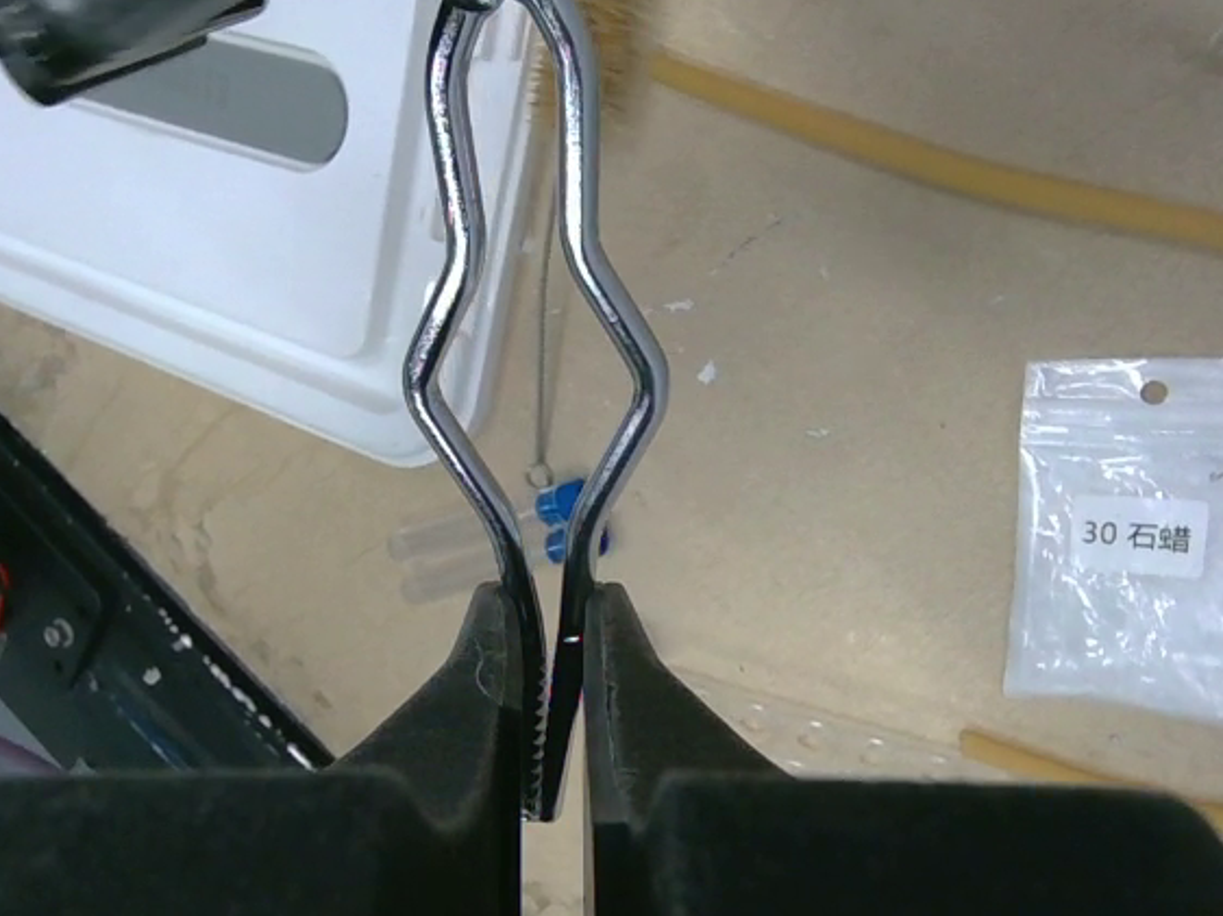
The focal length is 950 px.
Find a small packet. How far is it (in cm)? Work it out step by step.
Pixel: (1160, 458)
Edge pixels: (1140, 706), (1163, 361)
Apparent size = √((1163 - 1140)² + (706 - 361)²) = 346 px
Physical size ≈ 9.2 cm
Distance from the camera = focal length × physical size / apparent size = 950 × 9.2 / 346 = 25.3 cm
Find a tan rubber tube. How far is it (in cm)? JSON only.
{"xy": [1006, 186], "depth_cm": 23.7}
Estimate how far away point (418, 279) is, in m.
0.305
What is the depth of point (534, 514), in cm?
32.0
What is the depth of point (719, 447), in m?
0.289
